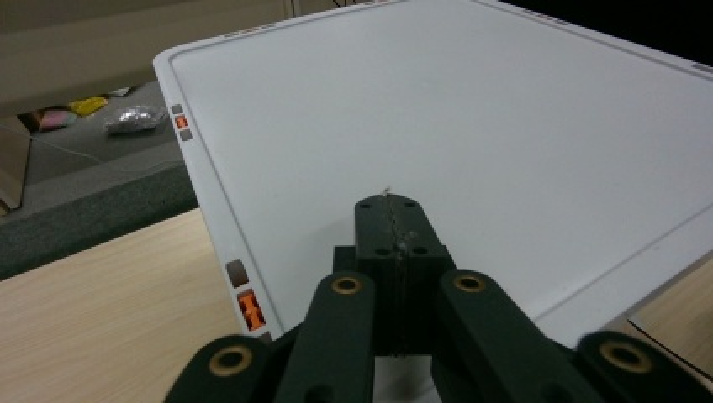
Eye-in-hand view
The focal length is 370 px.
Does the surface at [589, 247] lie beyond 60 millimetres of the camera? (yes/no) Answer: Yes
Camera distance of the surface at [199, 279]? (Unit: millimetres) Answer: 312
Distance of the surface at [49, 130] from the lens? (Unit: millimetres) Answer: 1639
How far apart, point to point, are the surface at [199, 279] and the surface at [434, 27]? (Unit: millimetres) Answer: 271
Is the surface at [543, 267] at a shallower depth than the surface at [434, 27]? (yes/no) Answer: Yes
